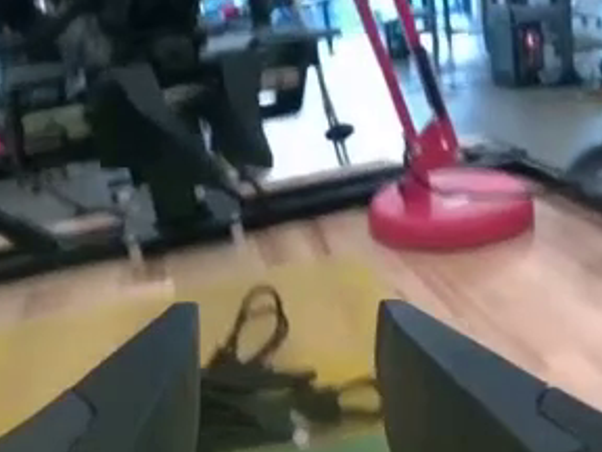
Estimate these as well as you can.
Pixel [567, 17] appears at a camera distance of 4.878 meters.
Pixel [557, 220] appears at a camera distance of 0.620 meters.
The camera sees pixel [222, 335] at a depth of 0.443 meters.
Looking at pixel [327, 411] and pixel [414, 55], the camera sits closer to pixel [327, 411].
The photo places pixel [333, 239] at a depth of 0.659 meters.
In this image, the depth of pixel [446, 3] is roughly 5.094 meters.
